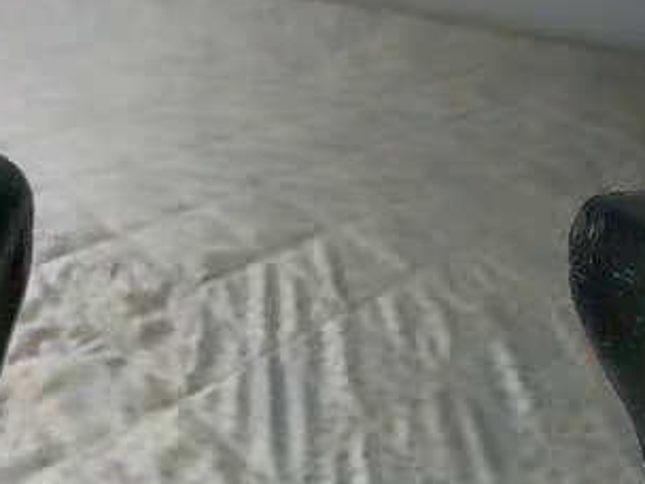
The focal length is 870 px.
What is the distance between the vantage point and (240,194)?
0.86m

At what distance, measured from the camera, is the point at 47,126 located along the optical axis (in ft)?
2.92

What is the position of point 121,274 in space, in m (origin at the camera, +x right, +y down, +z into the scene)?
(-0.169, 0.027, 0.716)

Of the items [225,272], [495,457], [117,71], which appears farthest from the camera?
[117,71]

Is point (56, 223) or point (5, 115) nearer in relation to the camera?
point (56, 223)

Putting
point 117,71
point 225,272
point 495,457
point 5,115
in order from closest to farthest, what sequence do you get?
point 495,457, point 225,272, point 5,115, point 117,71

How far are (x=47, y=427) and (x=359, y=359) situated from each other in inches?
9.78

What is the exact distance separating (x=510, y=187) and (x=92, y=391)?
22.59 inches

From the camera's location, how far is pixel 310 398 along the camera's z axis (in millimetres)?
648

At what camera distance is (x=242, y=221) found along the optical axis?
0.82 m

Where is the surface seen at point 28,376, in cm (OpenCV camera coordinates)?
(-20.8, 9.5, 60.0)

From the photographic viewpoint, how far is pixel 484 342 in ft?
2.48

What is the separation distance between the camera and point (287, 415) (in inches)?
24.83

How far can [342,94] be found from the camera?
1.13 meters

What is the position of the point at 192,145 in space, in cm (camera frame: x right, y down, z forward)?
(-14.4, -10.5, 92.3)

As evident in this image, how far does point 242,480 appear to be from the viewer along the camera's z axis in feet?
1.88

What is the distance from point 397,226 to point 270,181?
0.14 metres

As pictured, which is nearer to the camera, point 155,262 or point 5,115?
point 155,262

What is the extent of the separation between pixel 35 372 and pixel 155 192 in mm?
270

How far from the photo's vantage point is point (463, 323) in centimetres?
77.1

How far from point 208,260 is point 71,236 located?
123 mm

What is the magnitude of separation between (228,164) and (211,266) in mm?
185

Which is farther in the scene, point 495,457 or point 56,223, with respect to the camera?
point 56,223
